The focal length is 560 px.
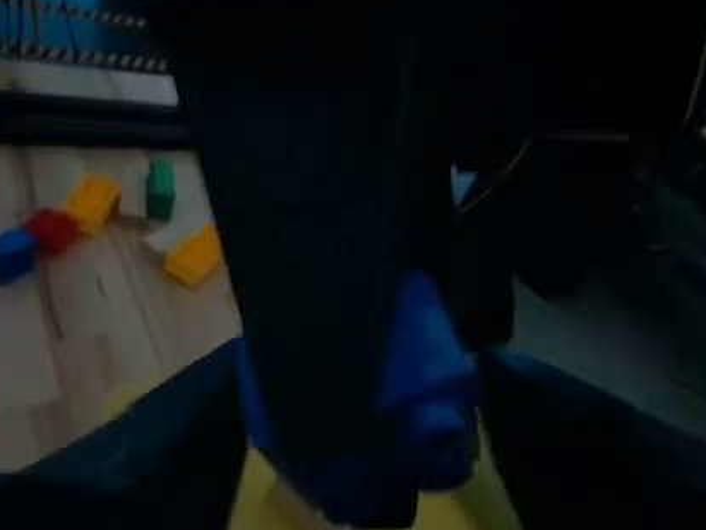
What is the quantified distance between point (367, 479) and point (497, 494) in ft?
1.181

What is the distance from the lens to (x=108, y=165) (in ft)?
1.871

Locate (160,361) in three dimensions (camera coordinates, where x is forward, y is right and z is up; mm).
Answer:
(416, -147, -73)

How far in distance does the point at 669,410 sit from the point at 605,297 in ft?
2.081

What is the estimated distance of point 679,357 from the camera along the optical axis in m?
2.510

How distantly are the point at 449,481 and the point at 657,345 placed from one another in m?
2.779

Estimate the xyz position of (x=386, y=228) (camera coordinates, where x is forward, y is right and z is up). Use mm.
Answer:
(82, 5, 5)

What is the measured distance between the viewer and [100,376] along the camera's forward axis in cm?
38.6

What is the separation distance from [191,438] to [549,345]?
7.517 ft

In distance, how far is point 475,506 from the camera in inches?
16.48

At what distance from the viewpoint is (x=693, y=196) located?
8.095 ft

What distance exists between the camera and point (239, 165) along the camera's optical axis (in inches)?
3.51

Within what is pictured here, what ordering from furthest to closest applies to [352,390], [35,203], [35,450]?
[35,203] > [35,450] > [352,390]

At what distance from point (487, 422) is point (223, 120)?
7.1 centimetres

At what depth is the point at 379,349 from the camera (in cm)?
7.9

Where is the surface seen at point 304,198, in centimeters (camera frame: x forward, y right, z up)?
(8.6, -0.8, 1.0)

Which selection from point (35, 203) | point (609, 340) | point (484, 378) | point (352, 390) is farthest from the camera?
point (609, 340)

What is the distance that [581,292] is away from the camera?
263.0cm

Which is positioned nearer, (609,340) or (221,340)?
(221,340)

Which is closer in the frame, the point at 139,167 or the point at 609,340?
the point at 139,167

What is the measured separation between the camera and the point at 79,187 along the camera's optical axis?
49.2 centimetres

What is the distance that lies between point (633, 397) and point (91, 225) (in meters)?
2.187

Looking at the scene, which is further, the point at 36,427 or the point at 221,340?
the point at 221,340
